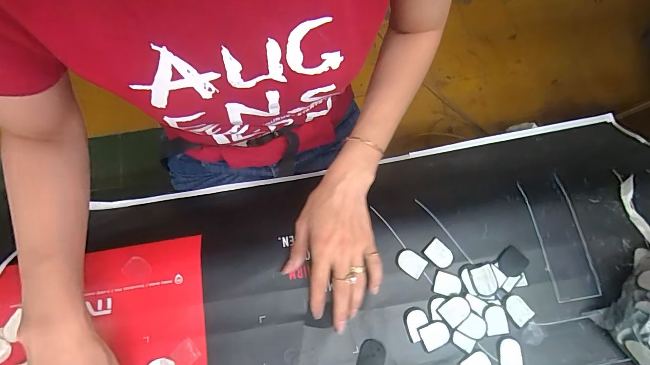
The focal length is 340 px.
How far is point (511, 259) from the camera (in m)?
0.395
